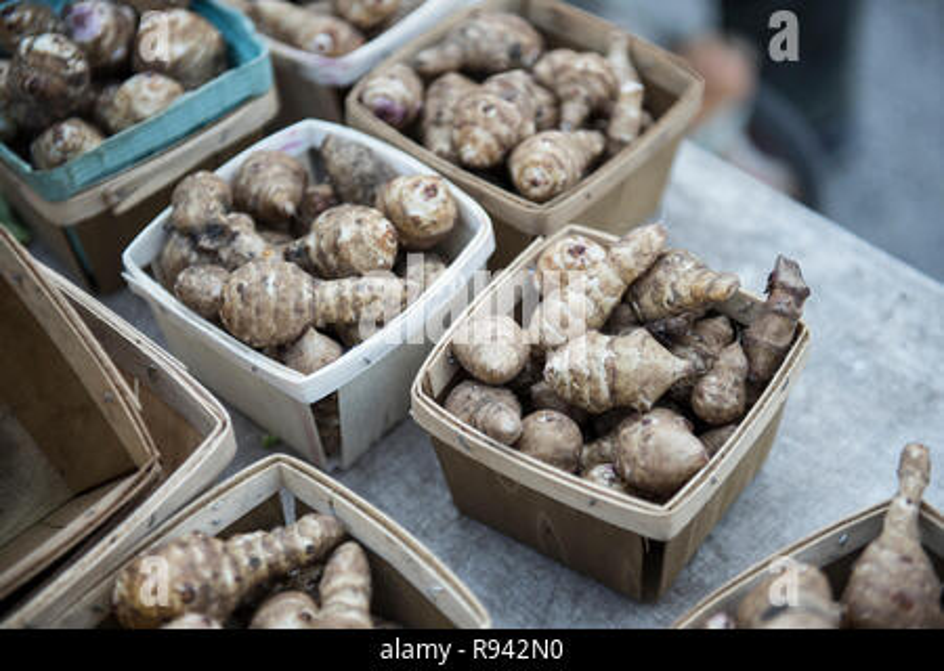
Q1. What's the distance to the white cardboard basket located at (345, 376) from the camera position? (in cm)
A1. ~51.0 cm.

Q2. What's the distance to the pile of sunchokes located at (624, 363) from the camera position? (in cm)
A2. ~48.3 cm.

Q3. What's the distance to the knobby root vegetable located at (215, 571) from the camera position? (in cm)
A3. ~44.3 cm.

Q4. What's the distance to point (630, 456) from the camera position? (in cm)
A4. ~47.0 cm.

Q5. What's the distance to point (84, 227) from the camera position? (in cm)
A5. ~59.1 cm.

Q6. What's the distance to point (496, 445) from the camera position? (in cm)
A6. ~47.5 cm.

